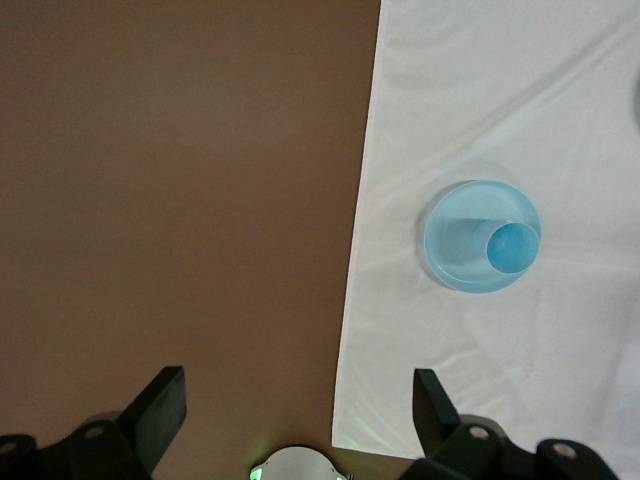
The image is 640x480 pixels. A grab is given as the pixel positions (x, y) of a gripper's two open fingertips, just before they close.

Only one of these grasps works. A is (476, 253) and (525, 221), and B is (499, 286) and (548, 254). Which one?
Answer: A

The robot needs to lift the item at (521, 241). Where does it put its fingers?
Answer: [[488, 268], [519, 217]]

